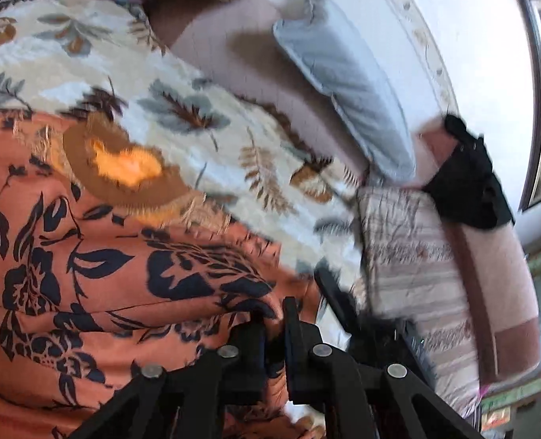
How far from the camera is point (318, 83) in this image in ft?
1.447

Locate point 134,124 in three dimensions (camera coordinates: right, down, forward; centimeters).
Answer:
(-16.6, -12.1, 25.1)

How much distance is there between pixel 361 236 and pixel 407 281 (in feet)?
0.649

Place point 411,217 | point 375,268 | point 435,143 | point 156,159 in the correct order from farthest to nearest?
1. point 435,143
2. point 411,217
3. point 375,268
4. point 156,159

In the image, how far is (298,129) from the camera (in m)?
0.530

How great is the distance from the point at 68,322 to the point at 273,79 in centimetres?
52.7

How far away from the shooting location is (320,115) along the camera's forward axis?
21.27 inches

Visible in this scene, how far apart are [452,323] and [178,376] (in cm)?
72.1

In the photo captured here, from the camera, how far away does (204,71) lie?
1.359ft

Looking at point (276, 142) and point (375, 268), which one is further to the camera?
point (375, 268)

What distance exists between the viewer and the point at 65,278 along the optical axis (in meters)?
0.096

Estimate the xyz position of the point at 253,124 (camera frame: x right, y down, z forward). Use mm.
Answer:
(-35, -195, 468)

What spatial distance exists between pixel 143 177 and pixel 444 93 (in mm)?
1091

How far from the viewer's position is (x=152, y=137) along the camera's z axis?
0.879 feet

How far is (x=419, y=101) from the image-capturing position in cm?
76.9

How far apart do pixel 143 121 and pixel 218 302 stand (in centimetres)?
26.5

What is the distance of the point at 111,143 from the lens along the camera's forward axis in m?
0.210

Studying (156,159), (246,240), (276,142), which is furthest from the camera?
(276,142)

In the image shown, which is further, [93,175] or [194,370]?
[93,175]

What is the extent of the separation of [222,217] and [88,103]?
0.752ft

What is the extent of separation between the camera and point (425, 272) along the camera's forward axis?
0.579 metres

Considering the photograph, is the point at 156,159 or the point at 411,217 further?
the point at 411,217

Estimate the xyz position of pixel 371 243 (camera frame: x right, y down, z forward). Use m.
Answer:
(0.274, 0.063, 0.621)
